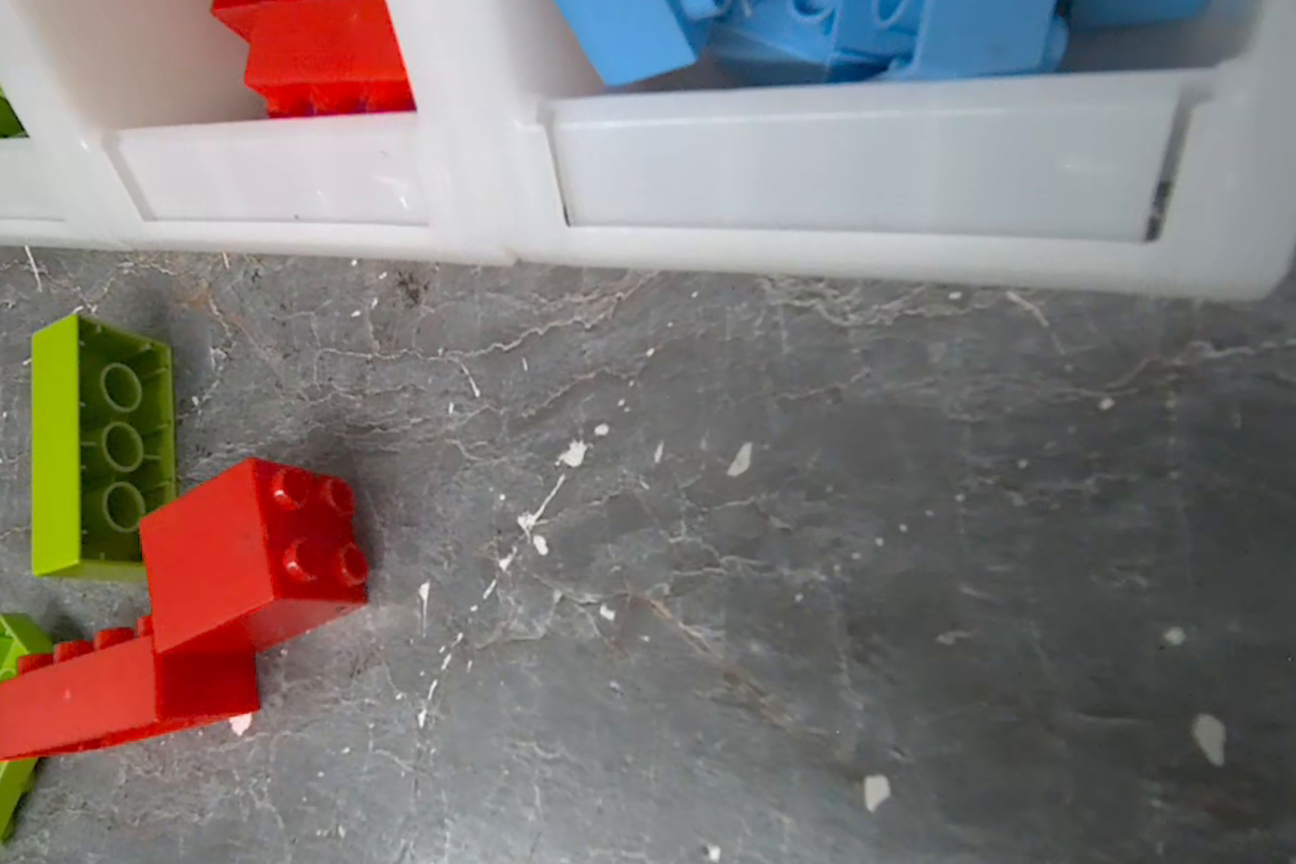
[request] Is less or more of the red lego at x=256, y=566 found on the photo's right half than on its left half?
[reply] less
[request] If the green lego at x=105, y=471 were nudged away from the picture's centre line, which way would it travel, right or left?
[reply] left
